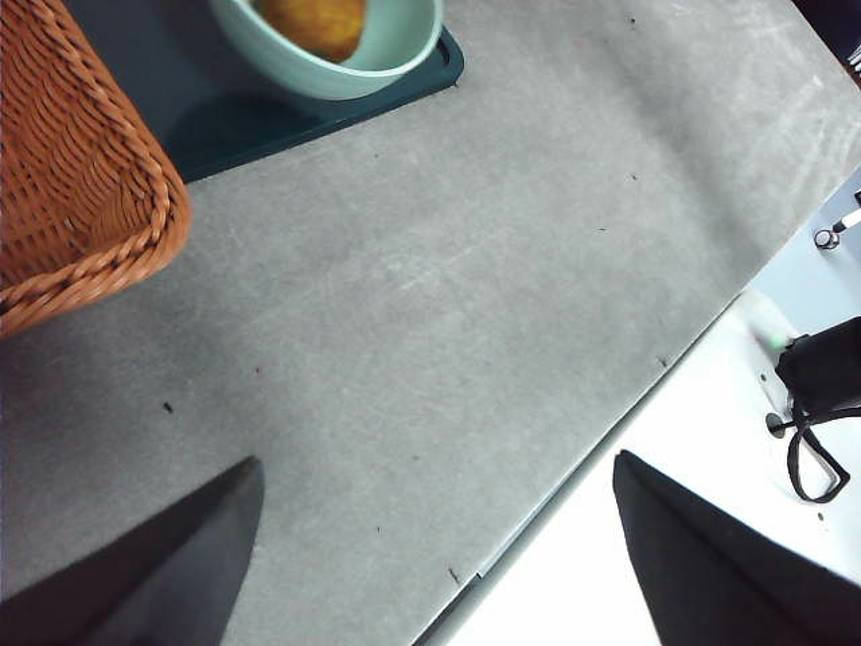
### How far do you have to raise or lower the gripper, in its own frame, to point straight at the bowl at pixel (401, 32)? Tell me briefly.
Looks like 0.104 m up.

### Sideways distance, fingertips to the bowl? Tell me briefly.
Estimate: 0.024 m to the left.

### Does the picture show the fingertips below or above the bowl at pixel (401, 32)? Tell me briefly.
The fingertips appear below the bowl at pixel (401, 32) in the picture.

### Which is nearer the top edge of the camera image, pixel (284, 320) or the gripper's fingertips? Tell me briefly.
Pixel (284, 320) is closer to the top edge than the gripper's fingertips.

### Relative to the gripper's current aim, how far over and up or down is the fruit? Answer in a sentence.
The offset is 0.064 m to the left and 0.105 m up.

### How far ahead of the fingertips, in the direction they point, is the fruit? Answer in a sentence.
I'd say 0.263 m.

